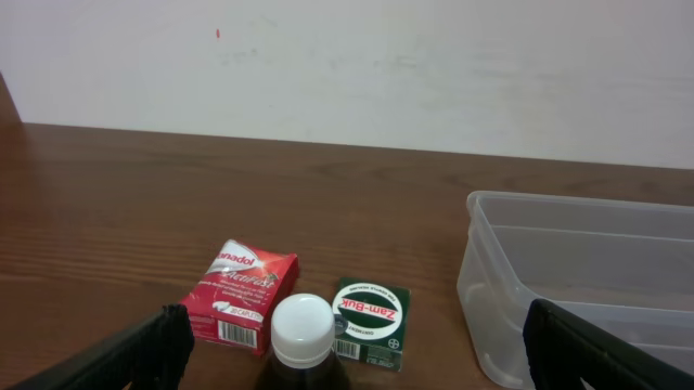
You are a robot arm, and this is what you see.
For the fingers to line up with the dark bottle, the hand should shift 22 mm left.
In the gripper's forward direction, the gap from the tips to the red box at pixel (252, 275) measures 160 mm.
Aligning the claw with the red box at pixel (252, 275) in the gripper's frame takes 80 mm left and 114 mm down.
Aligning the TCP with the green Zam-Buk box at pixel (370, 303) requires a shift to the right.
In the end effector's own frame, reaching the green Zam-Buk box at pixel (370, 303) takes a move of 17 mm right, 132 mm down and 147 mm forward.
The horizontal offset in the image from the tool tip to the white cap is 22 mm left.
